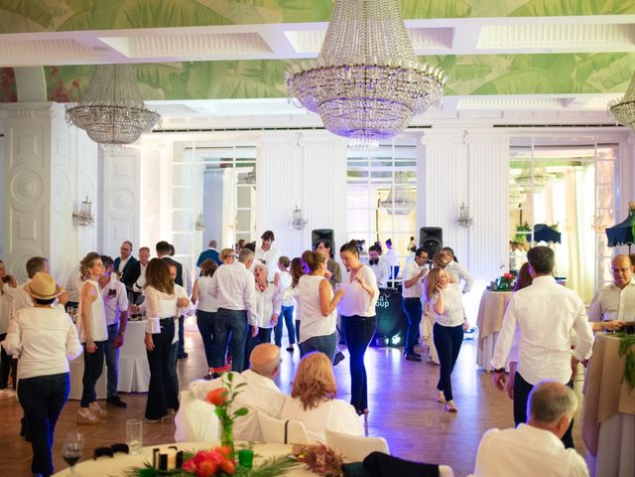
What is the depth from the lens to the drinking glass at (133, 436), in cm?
339.1
